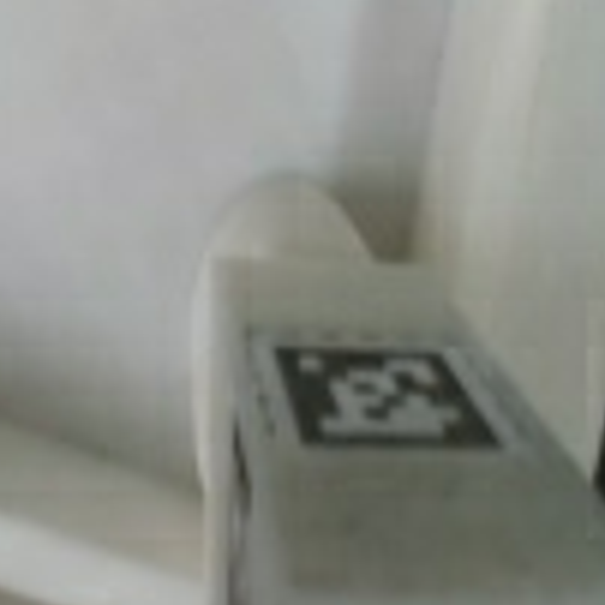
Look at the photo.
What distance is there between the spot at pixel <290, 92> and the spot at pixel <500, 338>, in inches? Just about 1.7 in.
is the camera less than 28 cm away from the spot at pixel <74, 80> Yes.
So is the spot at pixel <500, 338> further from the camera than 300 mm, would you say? No.
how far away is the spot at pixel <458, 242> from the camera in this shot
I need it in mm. Roughly 144 mm from the viewpoint.
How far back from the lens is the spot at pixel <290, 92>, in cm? About 16.0 cm.
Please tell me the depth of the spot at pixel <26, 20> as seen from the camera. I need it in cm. Looks like 15.3 cm.
